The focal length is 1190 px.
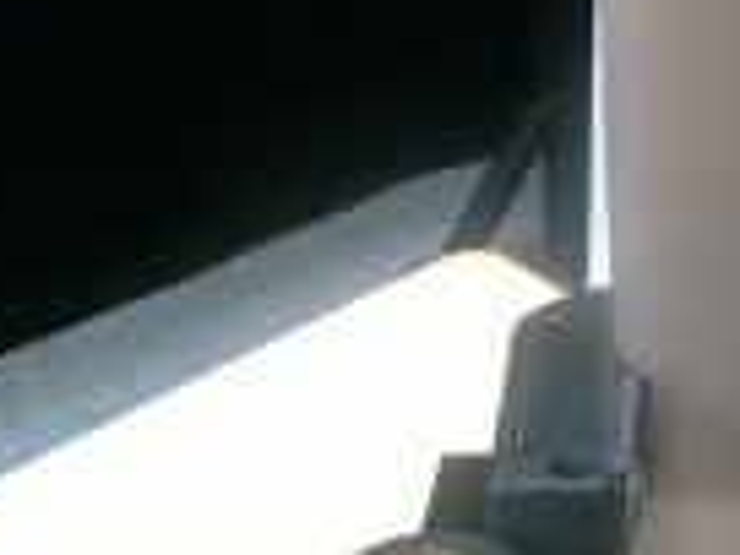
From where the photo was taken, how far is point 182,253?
1.636 m

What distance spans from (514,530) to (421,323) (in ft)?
1.915

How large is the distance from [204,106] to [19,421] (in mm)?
446

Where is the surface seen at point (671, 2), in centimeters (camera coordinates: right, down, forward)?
(1.7, -1.6, 6.7)

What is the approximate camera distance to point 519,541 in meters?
0.075

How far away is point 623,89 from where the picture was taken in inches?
2.93

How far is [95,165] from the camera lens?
152.3cm

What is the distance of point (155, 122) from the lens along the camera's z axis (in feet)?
5.055

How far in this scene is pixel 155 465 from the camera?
58.6 centimetres

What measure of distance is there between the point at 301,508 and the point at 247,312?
1.109 meters

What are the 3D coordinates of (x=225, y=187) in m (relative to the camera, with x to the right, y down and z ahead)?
(-0.179, -0.115, 1.628)

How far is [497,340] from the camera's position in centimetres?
63.5

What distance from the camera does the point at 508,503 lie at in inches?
2.92

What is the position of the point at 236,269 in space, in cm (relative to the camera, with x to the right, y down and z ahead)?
(-17.8, -0.9, 174.2)

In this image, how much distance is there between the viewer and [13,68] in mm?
1433
